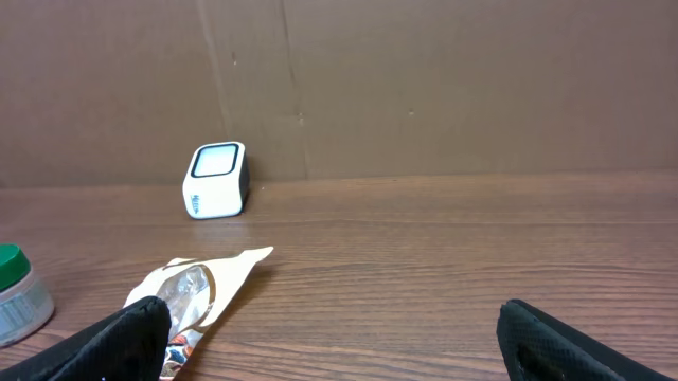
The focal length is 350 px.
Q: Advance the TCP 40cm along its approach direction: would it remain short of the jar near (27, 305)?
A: no
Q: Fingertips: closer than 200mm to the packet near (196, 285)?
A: no
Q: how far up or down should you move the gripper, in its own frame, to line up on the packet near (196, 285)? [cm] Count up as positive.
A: -15
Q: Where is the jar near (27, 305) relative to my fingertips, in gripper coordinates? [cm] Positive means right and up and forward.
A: [-31, -18, 19]
